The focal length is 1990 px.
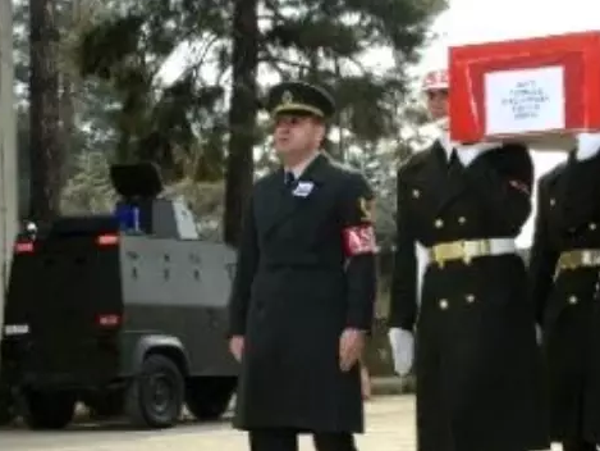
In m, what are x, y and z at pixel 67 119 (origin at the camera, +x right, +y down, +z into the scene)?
(-3.60, -1.63, 30.72)

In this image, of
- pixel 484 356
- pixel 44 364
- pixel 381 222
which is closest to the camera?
pixel 484 356

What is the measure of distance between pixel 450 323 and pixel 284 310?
79 centimetres

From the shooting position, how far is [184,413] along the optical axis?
2289 centimetres

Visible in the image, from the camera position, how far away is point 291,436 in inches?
327

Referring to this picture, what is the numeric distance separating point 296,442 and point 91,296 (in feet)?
38.6

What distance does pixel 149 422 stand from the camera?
2015cm

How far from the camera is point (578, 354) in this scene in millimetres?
8094

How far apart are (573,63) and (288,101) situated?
1.20 m

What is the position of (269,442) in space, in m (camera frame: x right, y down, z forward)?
(-0.13, 0.91, 8.30)

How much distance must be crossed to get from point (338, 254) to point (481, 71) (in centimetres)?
97

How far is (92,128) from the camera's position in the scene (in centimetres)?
4966

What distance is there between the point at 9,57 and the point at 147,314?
6.68 meters

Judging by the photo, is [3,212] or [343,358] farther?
[3,212]

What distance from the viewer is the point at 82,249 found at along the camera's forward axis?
2011cm

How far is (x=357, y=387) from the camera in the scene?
8.29 meters

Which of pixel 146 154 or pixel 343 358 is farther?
pixel 146 154

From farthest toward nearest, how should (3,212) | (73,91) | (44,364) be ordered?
(73,91) → (3,212) → (44,364)

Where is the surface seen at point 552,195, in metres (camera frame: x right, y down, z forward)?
(1.08, -0.13, 8.52)

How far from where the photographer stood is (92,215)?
2064 cm

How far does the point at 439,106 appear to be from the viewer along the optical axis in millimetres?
8290

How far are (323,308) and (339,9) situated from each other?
21027mm
